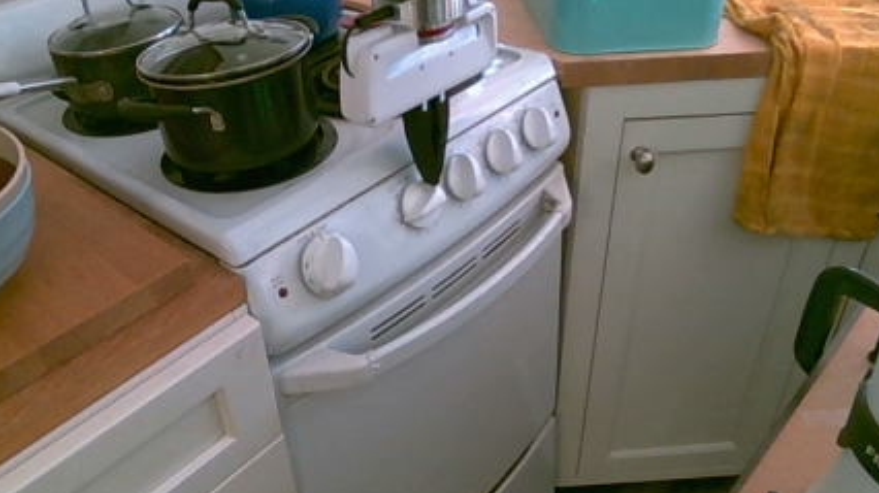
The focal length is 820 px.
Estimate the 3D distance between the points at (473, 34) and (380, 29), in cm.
12.4
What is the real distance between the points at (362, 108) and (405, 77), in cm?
5.5
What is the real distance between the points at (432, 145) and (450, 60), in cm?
8.5
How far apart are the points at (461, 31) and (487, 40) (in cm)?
4.3
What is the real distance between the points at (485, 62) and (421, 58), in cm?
10.0
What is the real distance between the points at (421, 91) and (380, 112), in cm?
5.7
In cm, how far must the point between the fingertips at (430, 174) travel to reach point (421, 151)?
3.4
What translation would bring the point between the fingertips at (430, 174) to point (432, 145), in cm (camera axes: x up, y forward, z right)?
2.7, -3.1, 0.0
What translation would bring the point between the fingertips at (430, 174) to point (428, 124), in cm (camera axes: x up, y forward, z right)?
4.6, -4.6, -0.5
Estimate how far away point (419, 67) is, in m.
0.76
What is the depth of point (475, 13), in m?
0.78
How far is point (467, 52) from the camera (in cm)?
80.3
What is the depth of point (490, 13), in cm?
80.5
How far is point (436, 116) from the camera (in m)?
0.81
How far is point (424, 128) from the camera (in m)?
0.80
